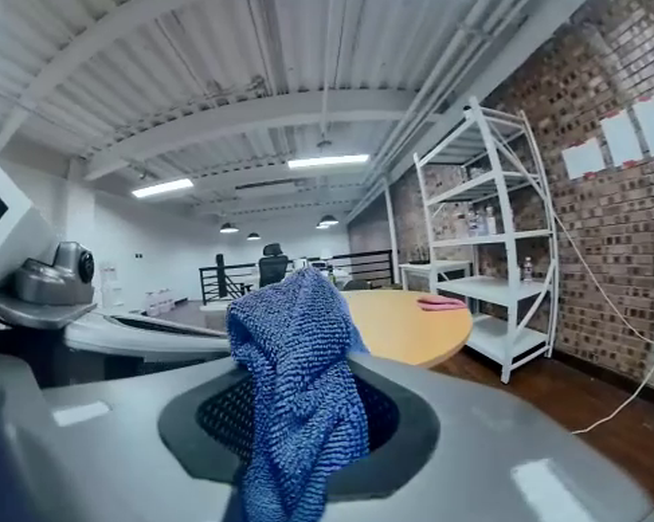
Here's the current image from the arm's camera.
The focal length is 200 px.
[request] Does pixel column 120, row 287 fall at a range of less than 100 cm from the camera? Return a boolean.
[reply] False
